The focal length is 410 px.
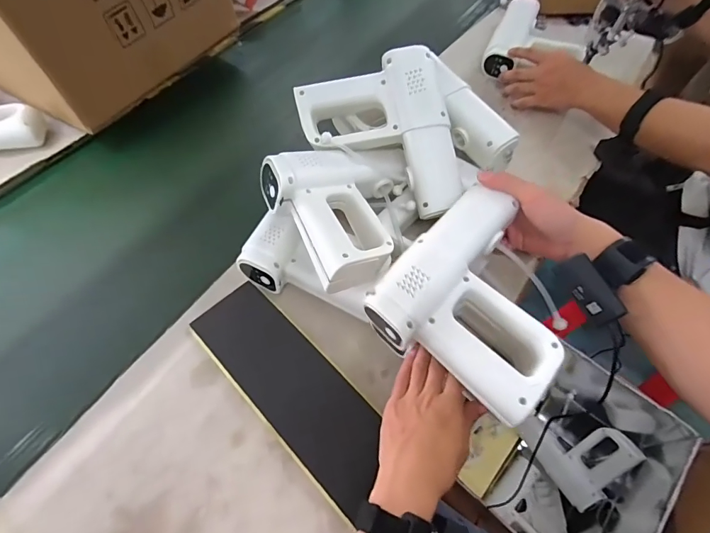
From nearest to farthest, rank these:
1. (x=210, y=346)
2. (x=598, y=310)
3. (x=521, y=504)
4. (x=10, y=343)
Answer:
1. (x=598, y=310)
2. (x=210, y=346)
3. (x=10, y=343)
4. (x=521, y=504)

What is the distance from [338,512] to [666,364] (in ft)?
1.132

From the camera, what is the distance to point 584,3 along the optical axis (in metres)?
0.851

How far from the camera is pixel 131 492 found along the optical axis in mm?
408

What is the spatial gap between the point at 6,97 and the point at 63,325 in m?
0.509

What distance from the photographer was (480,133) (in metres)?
0.554

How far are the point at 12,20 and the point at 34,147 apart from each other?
21.2 cm

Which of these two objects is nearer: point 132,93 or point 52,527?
point 52,527

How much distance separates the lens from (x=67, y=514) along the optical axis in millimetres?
395

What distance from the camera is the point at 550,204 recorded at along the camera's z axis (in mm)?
429

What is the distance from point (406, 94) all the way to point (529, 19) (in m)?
0.493

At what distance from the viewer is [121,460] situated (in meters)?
0.418

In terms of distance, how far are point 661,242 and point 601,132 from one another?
244 mm

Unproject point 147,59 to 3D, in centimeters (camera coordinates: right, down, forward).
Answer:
(-34.6, -34.4, 68.0)

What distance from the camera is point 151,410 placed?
0.443 metres

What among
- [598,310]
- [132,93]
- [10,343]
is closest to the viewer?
[598,310]

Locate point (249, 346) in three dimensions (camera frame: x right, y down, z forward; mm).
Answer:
(-124, 93, 477)

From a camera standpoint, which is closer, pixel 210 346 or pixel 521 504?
pixel 210 346

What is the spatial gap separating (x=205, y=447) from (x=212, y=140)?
514mm

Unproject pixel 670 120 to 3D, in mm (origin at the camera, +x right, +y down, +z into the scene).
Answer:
(441, -203, 570)

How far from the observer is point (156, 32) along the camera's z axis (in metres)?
0.679

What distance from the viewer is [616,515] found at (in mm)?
851
